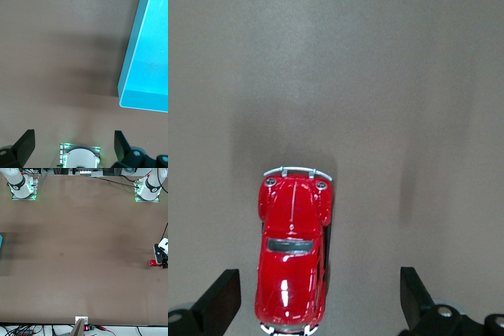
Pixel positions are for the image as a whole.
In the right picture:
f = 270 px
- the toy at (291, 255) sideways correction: left: 0.6 inches
